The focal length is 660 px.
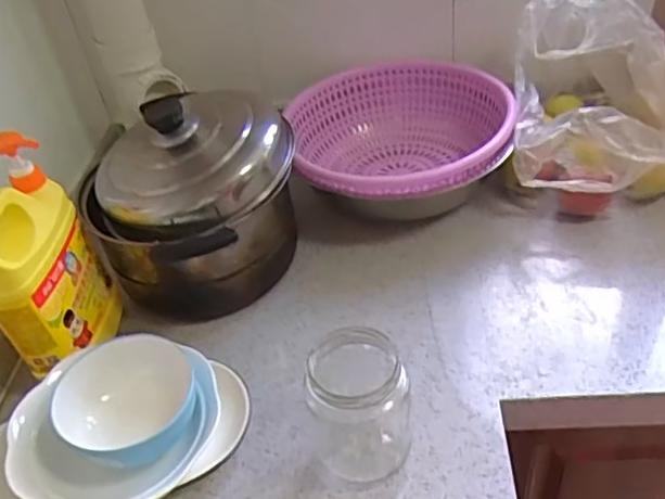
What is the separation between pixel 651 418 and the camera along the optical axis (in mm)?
653

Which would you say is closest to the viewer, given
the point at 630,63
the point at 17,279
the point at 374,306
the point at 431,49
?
the point at 17,279

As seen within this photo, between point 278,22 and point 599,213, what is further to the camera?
point 278,22

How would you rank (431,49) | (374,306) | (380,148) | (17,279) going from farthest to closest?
(431,49), (380,148), (374,306), (17,279)

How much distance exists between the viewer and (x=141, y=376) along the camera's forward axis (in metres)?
0.66

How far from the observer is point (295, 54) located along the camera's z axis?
115.5 centimetres

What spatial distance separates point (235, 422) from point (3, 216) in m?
0.29

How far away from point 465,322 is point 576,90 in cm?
46.3

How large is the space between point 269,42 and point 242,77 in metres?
0.11

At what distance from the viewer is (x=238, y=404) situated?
653 millimetres

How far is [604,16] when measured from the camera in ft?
2.78

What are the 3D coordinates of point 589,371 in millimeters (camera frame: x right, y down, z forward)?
(258, 123, 662)

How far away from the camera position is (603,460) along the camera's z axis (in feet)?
2.44

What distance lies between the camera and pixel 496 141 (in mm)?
796

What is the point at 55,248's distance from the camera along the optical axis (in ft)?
2.15

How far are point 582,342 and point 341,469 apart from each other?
0.29 meters

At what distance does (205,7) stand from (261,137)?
452 millimetres

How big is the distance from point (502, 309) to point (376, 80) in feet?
1.37

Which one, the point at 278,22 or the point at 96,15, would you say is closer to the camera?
the point at 96,15

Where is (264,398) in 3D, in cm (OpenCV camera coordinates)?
(-7.1, 15.4, 68.3)

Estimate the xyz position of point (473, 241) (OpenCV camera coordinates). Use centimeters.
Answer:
(18.2, -1.0, 84.9)

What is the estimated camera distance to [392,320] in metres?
0.74

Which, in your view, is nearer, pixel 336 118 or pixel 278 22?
pixel 336 118
